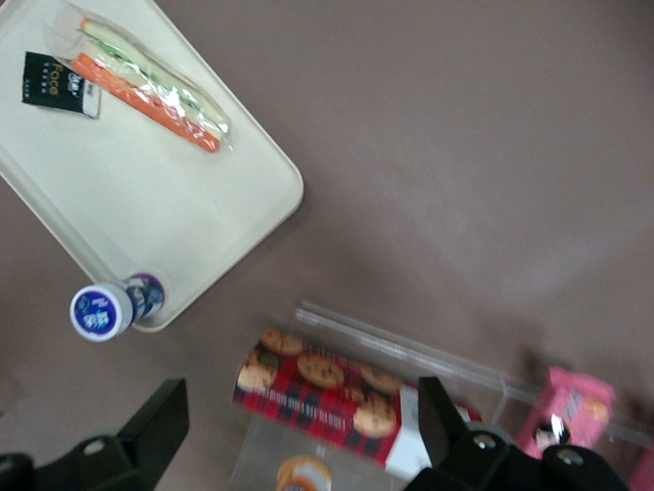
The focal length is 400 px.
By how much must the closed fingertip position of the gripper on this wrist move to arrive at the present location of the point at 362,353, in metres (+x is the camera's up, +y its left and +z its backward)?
(-0.066, -0.044, -0.283)

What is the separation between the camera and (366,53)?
0.41 meters

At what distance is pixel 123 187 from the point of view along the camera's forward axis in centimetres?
44.9

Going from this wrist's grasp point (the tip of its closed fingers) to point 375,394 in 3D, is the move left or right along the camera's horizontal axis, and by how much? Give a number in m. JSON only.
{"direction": "right", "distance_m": 0.050}

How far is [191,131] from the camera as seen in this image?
41.9 cm

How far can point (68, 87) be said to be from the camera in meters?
0.41

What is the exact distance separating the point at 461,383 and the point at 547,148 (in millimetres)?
262

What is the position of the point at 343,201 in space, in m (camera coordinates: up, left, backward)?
(0.048, -0.013, -0.425)

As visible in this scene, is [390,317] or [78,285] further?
[78,285]

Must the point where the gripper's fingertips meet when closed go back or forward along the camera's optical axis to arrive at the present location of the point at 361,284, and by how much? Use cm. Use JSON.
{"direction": "forward", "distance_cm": 27.7}

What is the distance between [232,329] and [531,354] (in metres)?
0.33

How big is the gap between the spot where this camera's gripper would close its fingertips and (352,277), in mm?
280

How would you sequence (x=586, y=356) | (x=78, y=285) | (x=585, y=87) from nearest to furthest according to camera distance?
(x=585, y=87), (x=586, y=356), (x=78, y=285)

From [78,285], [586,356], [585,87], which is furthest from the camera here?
[78,285]

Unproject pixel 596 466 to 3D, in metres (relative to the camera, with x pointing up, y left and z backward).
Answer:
(-0.048, -0.058, -0.085)

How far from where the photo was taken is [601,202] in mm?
397

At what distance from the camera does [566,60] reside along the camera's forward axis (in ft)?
1.27

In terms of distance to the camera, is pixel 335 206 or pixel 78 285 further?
pixel 78 285

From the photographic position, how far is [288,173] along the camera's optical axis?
427 mm

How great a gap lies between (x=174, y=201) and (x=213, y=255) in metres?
0.07

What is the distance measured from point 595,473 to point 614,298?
400 millimetres

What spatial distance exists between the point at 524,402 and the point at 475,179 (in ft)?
0.81

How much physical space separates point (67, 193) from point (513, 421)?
22.30 inches

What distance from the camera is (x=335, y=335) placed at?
0.44 meters

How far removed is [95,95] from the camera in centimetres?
43.4

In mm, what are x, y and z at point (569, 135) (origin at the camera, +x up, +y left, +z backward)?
(111, -240, -393)

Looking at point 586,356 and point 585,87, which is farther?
point 586,356
